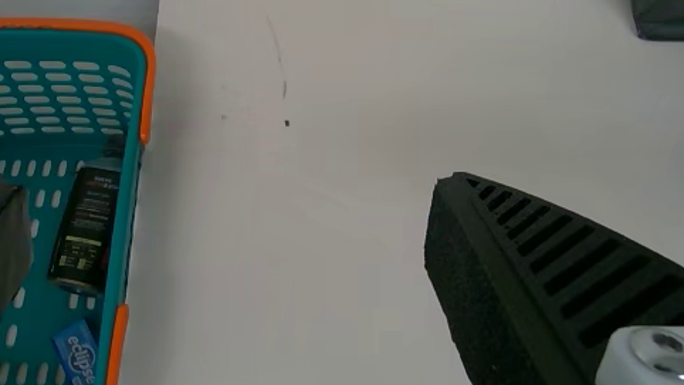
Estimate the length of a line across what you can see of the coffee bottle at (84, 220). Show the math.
True size ≈ 13.0 cm
Opposite edges: (74, 292), (93, 161)
Size in the image = √((93 − 74)² + (292 − 161)²) = 132 px
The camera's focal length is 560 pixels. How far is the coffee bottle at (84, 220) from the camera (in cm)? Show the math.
Depth = focal length × true size / size in the image = 560 × 13.0 / 132 = 55.2 cm
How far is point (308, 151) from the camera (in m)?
0.49
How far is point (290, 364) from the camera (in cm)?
40.9
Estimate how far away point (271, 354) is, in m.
0.41
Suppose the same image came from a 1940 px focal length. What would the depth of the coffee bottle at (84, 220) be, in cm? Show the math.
Depth = focal length × true size / size in the image = 1940 × 13.0 / 132 = 191.1 cm
